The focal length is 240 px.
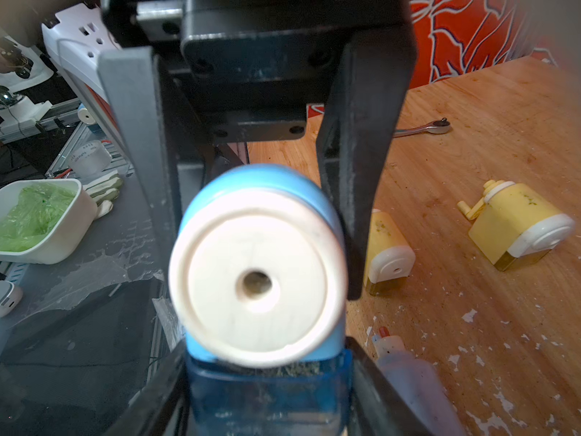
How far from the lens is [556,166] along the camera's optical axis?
0.433m

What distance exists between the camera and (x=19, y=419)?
0.286 metres

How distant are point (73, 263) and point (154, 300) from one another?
21.2 cm

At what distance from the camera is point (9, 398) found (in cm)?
30.1

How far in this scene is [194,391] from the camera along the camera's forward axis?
0.232 feet

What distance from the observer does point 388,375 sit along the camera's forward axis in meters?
0.206

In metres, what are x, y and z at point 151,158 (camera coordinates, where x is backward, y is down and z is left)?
(-0.078, -0.019, 0.047)

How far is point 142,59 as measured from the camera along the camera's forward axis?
0.230ft

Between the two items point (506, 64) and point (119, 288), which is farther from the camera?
point (506, 64)

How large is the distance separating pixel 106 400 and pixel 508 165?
0.684 meters

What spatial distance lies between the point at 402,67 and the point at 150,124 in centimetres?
8.0

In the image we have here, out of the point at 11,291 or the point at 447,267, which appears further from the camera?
the point at 11,291

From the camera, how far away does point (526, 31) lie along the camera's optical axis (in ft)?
2.109

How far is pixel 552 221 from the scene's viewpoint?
277mm

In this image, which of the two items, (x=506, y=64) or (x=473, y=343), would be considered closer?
(x=473, y=343)

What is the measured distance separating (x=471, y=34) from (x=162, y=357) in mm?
902

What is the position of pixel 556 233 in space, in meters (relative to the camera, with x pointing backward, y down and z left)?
(-0.278, 0.014, -0.271)

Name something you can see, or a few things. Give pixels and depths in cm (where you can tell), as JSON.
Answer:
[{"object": "shavings", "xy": [470, 315], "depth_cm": 31.1}, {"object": "clear blue tray", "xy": [268, 409]}]
